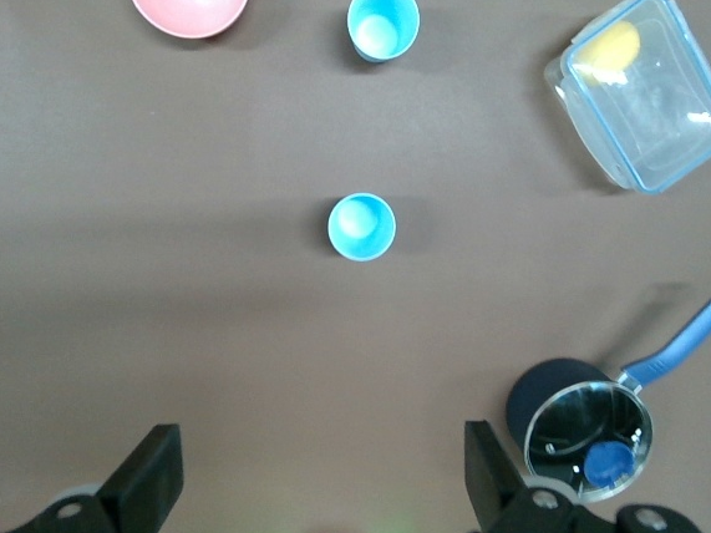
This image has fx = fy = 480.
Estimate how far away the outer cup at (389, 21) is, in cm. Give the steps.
Physical size ≈ 8.0 cm
Endpoints: (348, 21), (419, 21)
Size in the image = 419 - 348 = 71 px
Depth = focal length * physical size / size in the image = 480 * 8.0 / 71 = 54.1 cm
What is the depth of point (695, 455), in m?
0.731
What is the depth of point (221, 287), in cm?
64.7
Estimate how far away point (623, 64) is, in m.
0.558
